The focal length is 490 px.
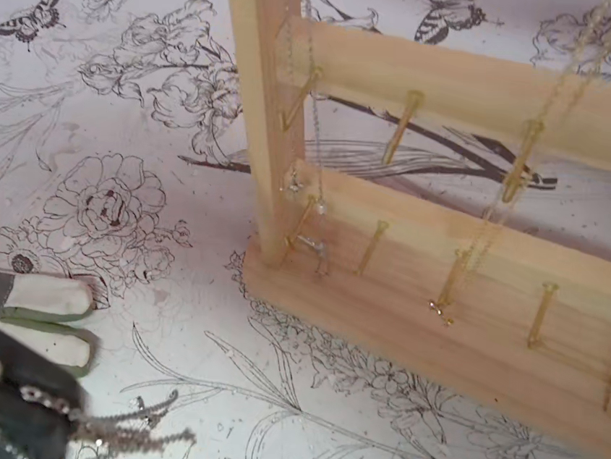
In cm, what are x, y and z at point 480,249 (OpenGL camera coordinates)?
(8.1, -1.0, -26.2)

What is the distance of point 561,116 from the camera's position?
0.622ft

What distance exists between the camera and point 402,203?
27.4 cm

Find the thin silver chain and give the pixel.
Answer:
[114, 437]

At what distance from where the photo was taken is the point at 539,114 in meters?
0.191

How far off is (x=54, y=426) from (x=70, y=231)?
34.6 centimetres

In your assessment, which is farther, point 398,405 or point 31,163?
point 31,163

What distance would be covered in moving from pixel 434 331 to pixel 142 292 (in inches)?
8.04

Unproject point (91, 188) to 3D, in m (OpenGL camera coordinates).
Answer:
(-0.187, 0.034, -0.400)

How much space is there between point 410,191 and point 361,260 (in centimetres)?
8.3

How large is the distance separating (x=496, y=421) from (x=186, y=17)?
16.39 inches

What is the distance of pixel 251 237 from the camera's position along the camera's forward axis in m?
0.362

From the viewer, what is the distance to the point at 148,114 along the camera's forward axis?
17.06 inches

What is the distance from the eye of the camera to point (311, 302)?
1.105ft

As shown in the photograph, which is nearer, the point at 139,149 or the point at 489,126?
the point at 489,126

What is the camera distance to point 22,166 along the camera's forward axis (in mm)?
415

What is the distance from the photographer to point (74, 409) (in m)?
0.078

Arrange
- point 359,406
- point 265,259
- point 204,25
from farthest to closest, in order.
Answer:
point 204,25, point 265,259, point 359,406
